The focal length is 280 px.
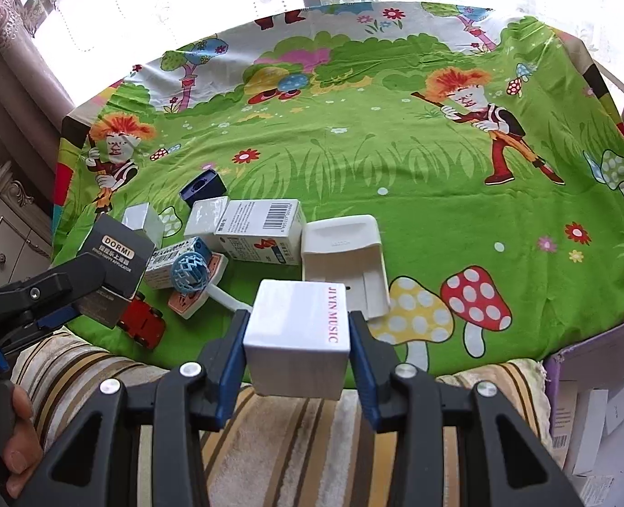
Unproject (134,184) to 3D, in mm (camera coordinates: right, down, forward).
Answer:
(-278, -106, 369)

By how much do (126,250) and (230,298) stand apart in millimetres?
109

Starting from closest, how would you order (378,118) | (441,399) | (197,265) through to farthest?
1. (441,399)
2. (197,265)
3. (378,118)

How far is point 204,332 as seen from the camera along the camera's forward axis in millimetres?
221

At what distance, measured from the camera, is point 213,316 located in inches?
8.98

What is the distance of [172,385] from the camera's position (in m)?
0.07

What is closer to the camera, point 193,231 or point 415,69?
point 193,231

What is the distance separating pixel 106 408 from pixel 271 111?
453 mm

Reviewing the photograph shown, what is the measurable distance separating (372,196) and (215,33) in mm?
560

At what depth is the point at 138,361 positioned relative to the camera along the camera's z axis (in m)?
0.21

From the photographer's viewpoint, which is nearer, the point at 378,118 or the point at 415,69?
the point at 378,118

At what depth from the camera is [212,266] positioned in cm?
23.6

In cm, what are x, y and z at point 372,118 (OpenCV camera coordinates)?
(8.3, -17.9, 33.8)

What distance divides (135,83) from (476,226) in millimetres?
665

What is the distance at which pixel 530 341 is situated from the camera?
157 millimetres

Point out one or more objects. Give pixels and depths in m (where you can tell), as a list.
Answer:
- striped cushion [286, 461]: 0.104 m
- blue mesh ball [188, 270]
- cabinet [7, 229]
- dark blue holder [204, 187]: 0.290 m
- white JIYIN MUSIC box [295, 334]: 0.104 m
- white plastic tray [343, 251]: 0.210 m

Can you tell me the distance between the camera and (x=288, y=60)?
440mm

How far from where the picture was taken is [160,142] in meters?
0.43
